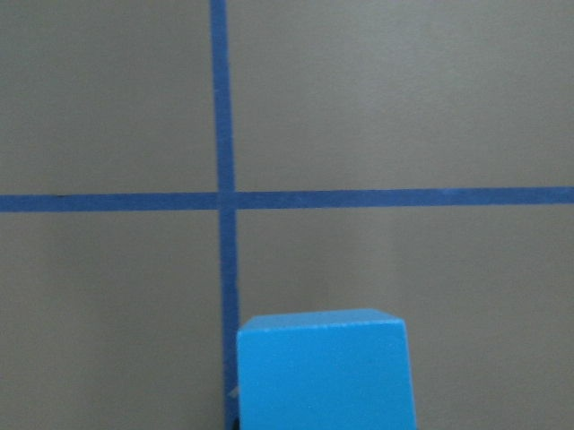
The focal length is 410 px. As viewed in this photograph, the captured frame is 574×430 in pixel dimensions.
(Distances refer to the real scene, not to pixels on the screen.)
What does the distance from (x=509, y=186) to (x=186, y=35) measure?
0.661 ft

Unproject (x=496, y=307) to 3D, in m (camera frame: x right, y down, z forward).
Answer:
(0.112, 0.051, 0.222)

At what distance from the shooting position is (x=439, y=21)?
238 mm

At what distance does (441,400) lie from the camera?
0.217m

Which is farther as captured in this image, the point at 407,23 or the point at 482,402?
the point at 407,23

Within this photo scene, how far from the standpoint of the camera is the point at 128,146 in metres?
0.232

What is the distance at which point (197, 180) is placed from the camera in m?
0.230

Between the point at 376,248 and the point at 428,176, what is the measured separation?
50mm

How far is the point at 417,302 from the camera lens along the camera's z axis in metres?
0.222

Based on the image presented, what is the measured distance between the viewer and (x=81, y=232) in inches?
8.93

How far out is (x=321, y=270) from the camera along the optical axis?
0.224 metres

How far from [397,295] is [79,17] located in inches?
9.47

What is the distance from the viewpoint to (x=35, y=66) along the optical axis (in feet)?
0.777

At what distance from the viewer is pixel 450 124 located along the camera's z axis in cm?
23.2

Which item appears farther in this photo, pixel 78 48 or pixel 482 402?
pixel 78 48

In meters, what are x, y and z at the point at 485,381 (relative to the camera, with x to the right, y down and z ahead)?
(0.105, 0.089, 0.218)

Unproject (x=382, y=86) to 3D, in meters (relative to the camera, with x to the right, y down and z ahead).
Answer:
(0.054, -0.072, 0.234)

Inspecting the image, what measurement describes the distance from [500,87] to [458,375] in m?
0.161

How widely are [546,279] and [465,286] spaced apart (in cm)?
4.4

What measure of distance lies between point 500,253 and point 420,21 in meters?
0.139

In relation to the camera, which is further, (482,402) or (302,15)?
(302,15)
